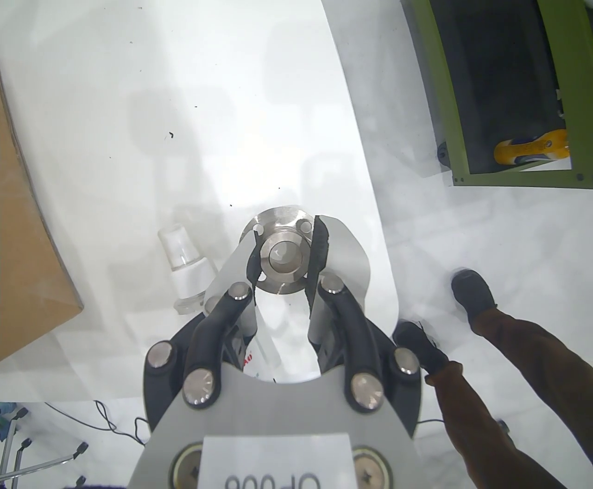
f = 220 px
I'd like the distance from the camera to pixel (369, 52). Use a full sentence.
Looking through the camera, pixel (369, 52) is about 25.2 in away.
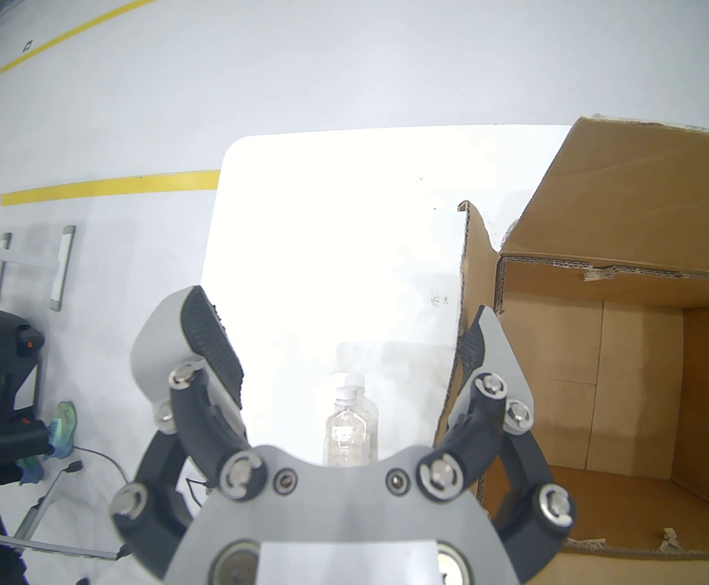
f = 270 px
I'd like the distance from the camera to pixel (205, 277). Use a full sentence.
Looking through the camera, pixel (205, 277) is about 18.5 in away.
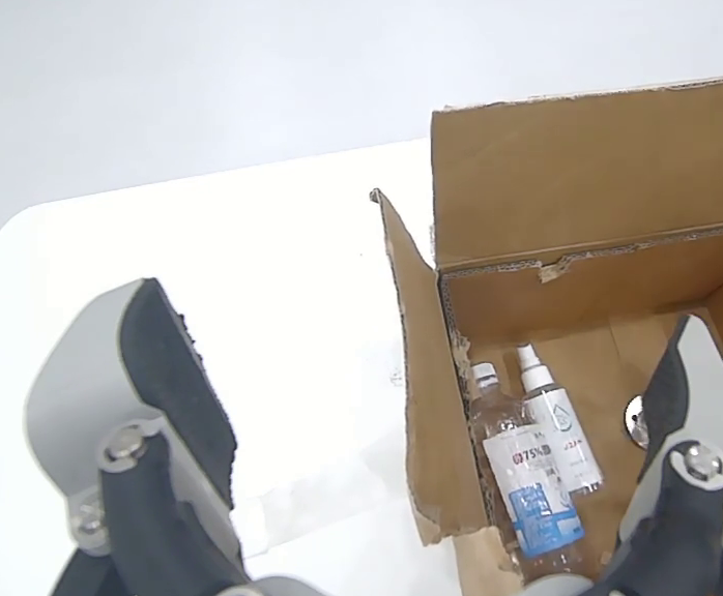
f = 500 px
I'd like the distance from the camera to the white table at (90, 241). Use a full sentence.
Looking through the camera, the white table at (90, 241) is about 22.3 in away.
